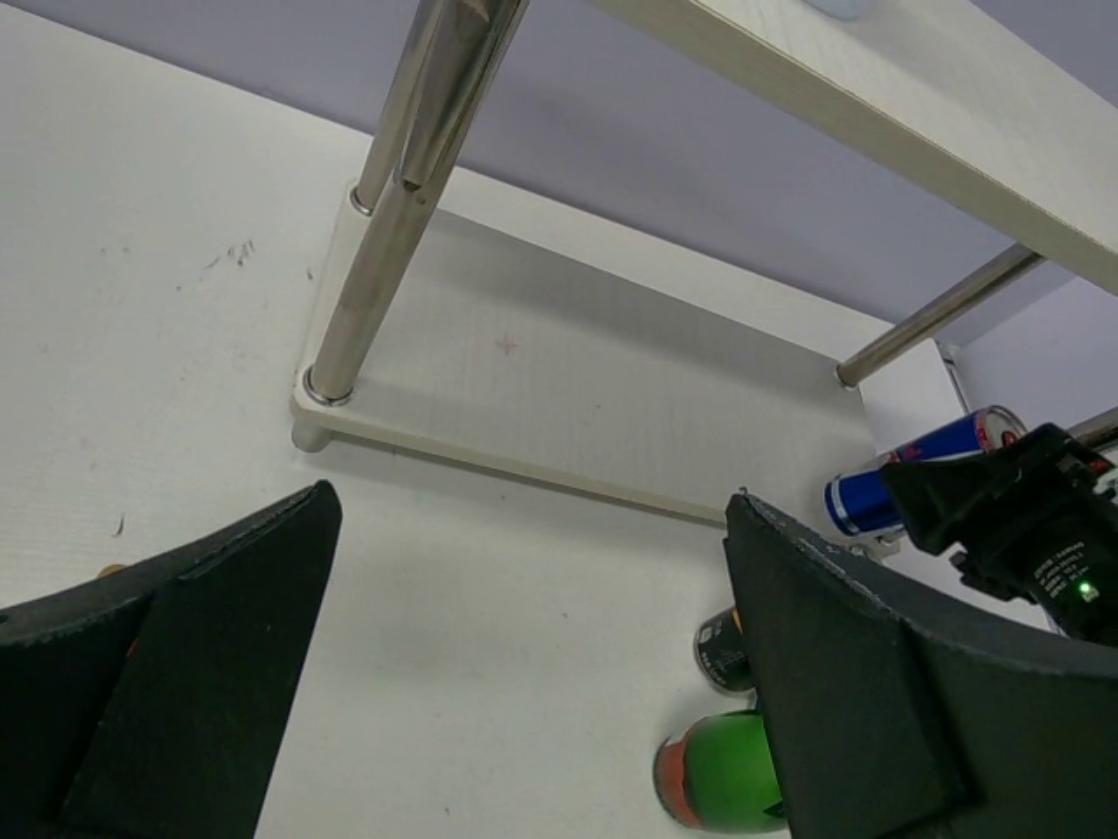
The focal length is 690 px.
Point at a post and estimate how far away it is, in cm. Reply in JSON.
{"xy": [1010, 263], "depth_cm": 51.1}
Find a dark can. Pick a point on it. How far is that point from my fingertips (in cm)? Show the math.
Where the fingertips would meet: pixel (529, 505), depth ~ 14.9 cm
Dark can: pixel (720, 642), depth ~ 48.6 cm
Forward = object depth - fingertip depth = 48.6 - 14.9 = 33.7 cm
Right of the fingertips ~ 12.3 cm
Down from the fingertips ~ 13.8 cm
Distance = sqrt(forward**2 + right**2 + down**2) = sqrt(33.7**2 + 12.3**2 + 13.8**2) = 38.4 cm
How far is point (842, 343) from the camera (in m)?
0.812
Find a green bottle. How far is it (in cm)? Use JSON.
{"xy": [711, 773], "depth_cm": 40.1}
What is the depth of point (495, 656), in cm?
44.0
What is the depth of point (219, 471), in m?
0.414
